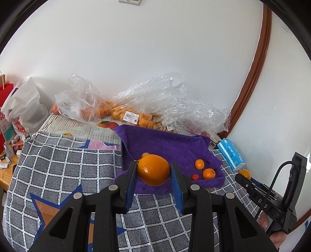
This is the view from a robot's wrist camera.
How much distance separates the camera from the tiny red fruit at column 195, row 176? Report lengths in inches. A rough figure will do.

~12 in

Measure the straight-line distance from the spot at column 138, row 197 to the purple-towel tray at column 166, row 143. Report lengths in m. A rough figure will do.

~0.23 m

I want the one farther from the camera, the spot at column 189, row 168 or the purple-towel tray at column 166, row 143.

the purple-towel tray at column 166, row 143

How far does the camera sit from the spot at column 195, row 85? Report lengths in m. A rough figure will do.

~0.52 m

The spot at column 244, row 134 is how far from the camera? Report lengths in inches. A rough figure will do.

~24 in

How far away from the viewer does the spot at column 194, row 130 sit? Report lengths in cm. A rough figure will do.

~50 cm

